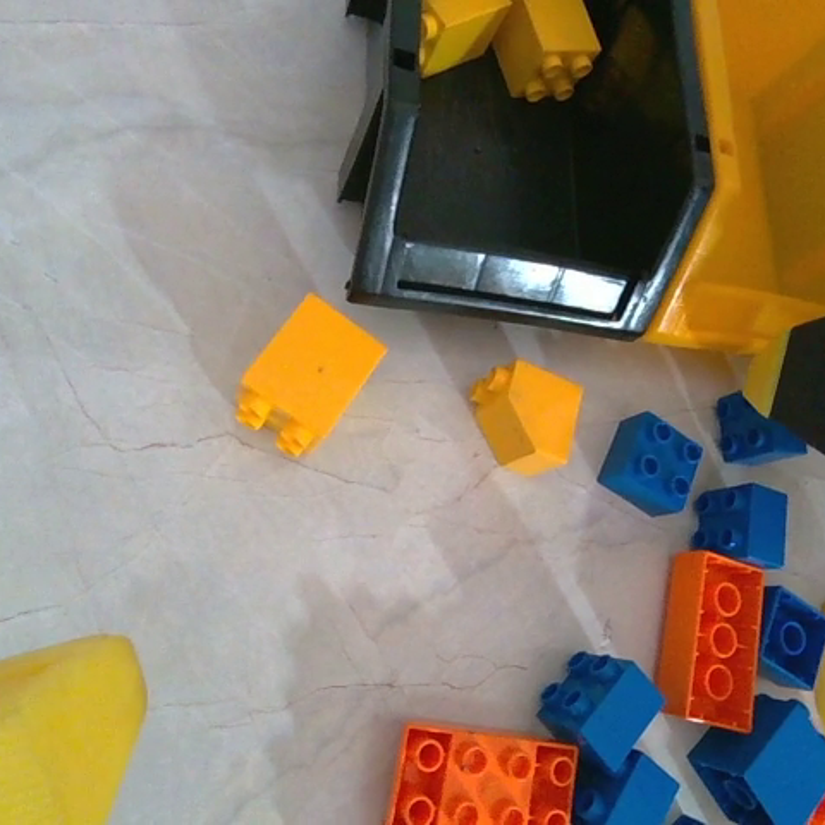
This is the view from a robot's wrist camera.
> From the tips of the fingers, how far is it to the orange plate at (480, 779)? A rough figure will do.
roughly 6 inches
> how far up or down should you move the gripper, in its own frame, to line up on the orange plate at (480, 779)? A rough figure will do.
5 inches down
